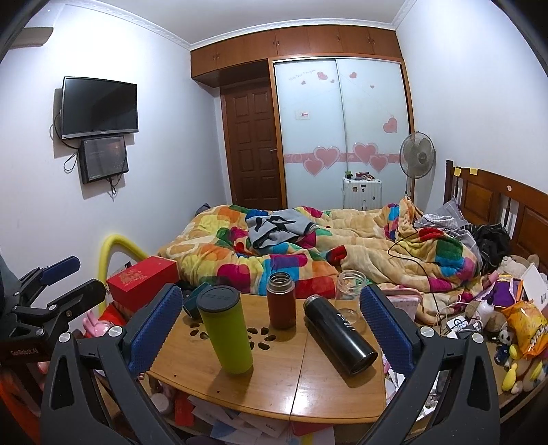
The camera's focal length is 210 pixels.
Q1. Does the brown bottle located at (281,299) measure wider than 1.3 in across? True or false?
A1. True.

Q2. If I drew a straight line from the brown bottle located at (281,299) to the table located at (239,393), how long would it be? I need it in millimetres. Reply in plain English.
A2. Straight-line distance, the brown bottle located at (281,299) to the table located at (239,393): 208 mm.

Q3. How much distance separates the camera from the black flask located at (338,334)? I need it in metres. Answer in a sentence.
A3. Seen from the camera, the black flask located at (338,334) lies at a depth of 0.345 m.

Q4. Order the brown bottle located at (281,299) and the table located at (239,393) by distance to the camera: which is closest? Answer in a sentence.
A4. Looking at the brown bottle located at (281,299) and the table located at (239,393), what sits nearer the lens is the table.

